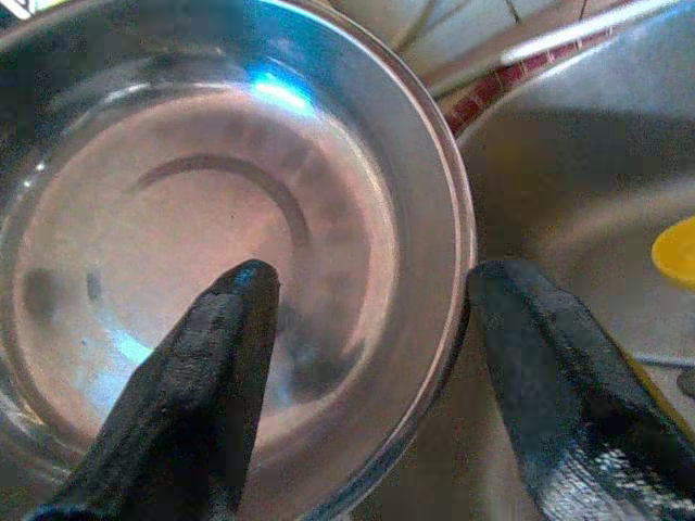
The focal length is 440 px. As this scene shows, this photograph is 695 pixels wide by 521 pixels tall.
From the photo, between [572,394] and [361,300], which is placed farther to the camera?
[361,300]

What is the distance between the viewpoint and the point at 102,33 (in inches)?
5.72

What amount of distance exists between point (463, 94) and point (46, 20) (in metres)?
0.262

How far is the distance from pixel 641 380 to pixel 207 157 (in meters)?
0.147

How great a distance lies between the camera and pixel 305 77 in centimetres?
15.3

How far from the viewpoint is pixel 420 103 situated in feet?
0.419

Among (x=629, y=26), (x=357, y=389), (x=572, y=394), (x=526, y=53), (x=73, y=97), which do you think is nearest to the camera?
(x=572, y=394)

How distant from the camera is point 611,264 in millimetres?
308

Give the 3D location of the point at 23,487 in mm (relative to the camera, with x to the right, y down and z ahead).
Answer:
(-93, 67, 125)

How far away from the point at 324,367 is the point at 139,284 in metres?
0.068

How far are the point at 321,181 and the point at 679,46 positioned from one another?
8.51 inches

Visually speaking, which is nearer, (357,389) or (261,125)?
(357,389)

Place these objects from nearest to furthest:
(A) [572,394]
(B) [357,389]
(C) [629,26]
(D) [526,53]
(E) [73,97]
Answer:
(A) [572,394] < (B) [357,389] < (E) [73,97] < (C) [629,26] < (D) [526,53]

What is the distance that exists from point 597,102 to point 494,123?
0.205 feet

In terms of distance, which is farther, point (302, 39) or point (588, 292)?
point (588, 292)

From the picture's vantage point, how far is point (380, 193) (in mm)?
152

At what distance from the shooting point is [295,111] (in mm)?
159

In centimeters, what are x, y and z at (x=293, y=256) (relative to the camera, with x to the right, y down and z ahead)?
(-1.8, 0.0, 14.9)

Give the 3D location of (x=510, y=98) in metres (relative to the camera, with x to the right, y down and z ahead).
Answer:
(0.110, -0.106, 0.290)

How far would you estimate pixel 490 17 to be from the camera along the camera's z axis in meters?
0.343

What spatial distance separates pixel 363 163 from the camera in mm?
154

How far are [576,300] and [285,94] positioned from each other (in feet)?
0.405

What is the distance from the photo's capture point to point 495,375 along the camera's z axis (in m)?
0.085
